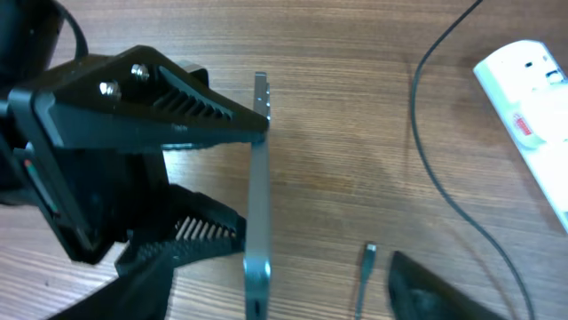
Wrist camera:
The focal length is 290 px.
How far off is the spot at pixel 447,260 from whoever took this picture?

Its depth is about 11.7 inches.

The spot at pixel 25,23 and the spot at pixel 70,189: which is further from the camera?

The spot at pixel 25,23, I'd say.

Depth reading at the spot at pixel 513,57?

Close to 11.7 inches.

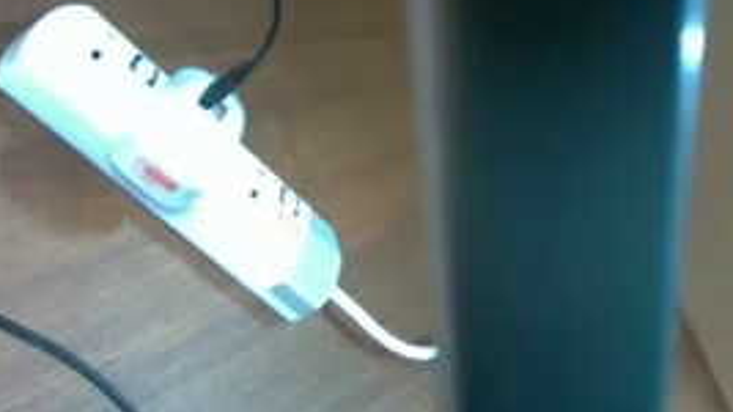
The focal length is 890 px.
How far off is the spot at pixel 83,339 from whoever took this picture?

Its depth is about 17.8 inches.

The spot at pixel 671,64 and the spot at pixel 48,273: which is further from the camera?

The spot at pixel 48,273, I'd say.

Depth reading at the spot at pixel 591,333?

Close to 1.9 inches.

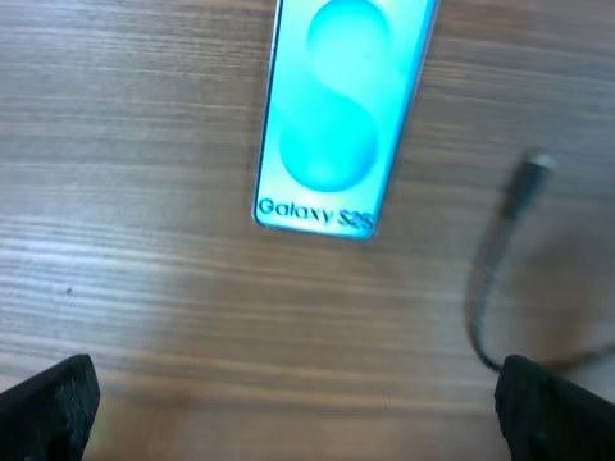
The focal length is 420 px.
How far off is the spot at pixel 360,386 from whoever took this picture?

Its depth is about 11.8 inches.

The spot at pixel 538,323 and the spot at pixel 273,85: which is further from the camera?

The spot at pixel 538,323, I'd say.

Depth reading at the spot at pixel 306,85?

Close to 8.0 inches.

